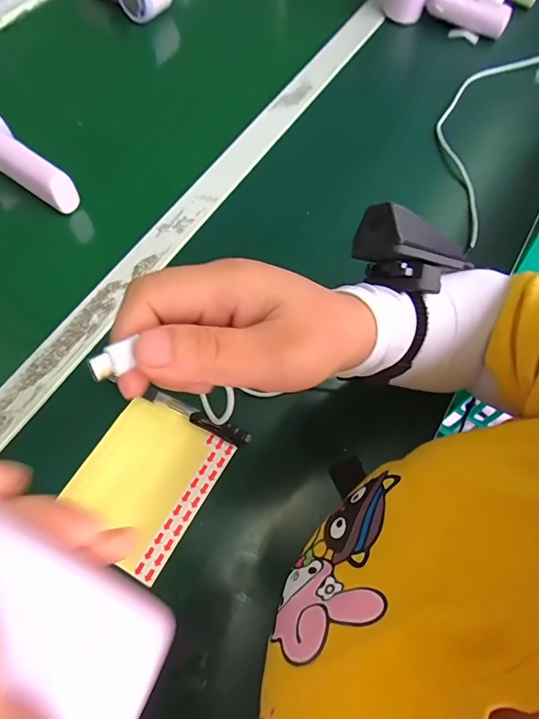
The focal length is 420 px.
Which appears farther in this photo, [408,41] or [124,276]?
[408,41]

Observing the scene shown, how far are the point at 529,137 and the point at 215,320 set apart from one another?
713mm

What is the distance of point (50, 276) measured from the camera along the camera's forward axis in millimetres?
773

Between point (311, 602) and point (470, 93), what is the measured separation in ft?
2.161

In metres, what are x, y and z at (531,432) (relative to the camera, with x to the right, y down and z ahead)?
(0.144, 0.042, 0.231)

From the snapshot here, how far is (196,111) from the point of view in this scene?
577mm

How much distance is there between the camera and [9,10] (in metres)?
0.636

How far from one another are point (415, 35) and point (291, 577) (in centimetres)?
72.1

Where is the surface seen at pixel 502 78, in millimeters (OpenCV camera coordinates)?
(300, -355, 584)

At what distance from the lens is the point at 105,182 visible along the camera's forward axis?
2.305 ft

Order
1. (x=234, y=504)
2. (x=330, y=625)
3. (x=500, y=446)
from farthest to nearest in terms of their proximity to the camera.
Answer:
(x=234, y=504), (x=500, y=446), (x=330, y=625)

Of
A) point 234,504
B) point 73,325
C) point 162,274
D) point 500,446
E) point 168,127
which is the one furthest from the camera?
point 168,127

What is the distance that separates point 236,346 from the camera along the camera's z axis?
0.155 m

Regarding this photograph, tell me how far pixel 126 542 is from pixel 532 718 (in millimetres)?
160

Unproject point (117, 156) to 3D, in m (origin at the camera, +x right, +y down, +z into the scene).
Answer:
(-0.231, -0.302, 0.674)

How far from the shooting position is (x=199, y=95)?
556 millimetres

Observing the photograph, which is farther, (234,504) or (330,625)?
(234,504)

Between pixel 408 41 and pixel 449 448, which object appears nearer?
pixel 449 448

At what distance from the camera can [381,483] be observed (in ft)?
0.865

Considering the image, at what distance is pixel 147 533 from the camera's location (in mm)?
306

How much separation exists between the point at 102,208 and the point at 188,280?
0.654 metres

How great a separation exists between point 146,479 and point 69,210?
0.303 m

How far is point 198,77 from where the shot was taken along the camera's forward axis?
0.538 metres
